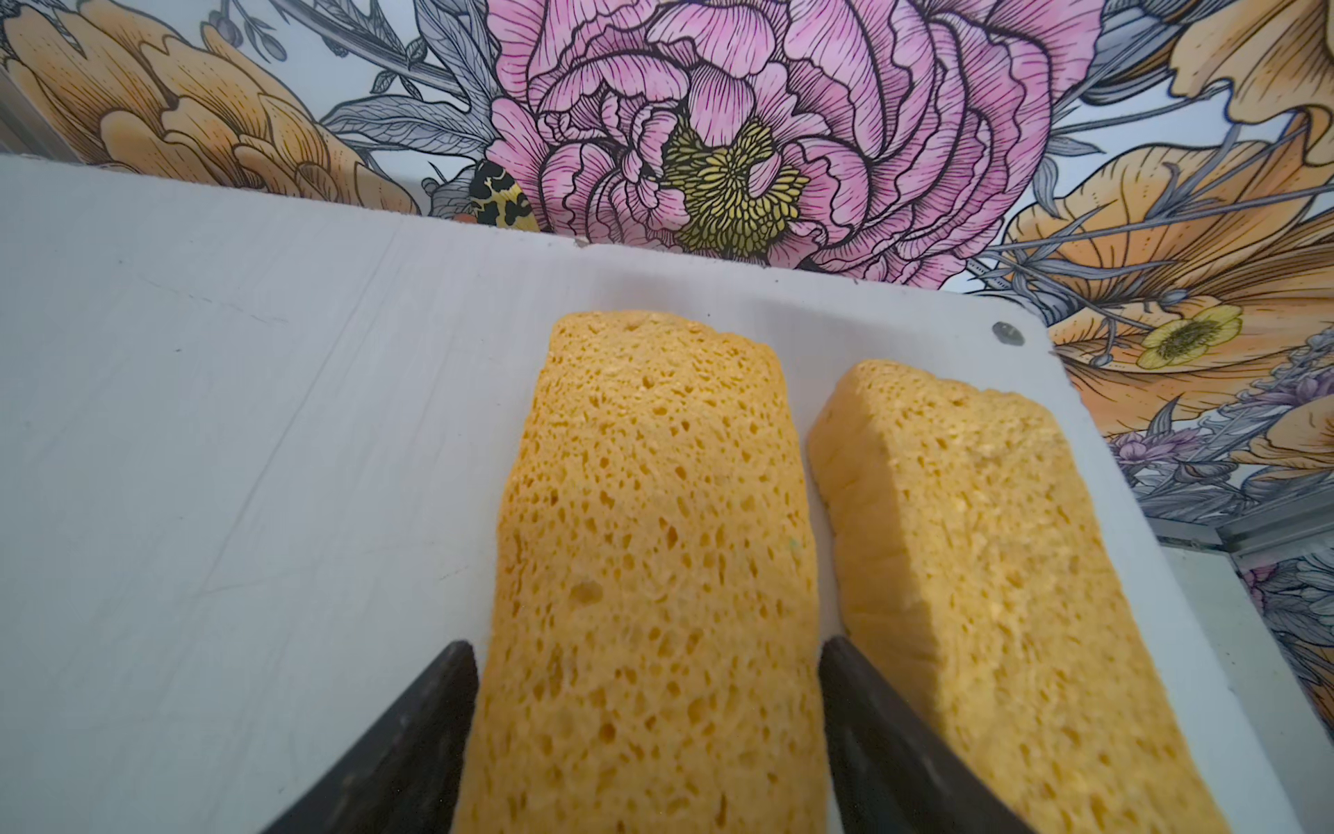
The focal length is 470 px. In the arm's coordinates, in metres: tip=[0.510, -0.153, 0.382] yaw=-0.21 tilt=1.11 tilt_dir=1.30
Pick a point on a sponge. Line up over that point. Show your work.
Sponge: at (650, 722)
Going straight down, the gripper lands at: (646, 673)
Gap right in the picture ≈ 0.000 m
Gap up in the picture ≈ -0.009 m
Picture right, in the arm's axes = (cos(yaw), sin(yaw)) = (cos(-0.21), sin(-0.21)) = (0.978, -0.208)
Picture up, in the arm's axes = (-sin(yaw), cos(yaw)) = (0.208, 0.978)
Move = gap right * picture right + gap up * picture up = 0.000 * (0.978, -0.208) + (-0.009) * (0.208, 0.978) = (-0.002, -0.009) m
Goal = tip + move = (0.510, -0.153) + (-0.002, -0.009) = (0.508, -0.162) m
Length of the move = sqrt((-0.002)^2 + (-0.009)^2) = 0.009 m
Lined up before moving (within 0.02 m)? 0.009 < 0.02, so yes
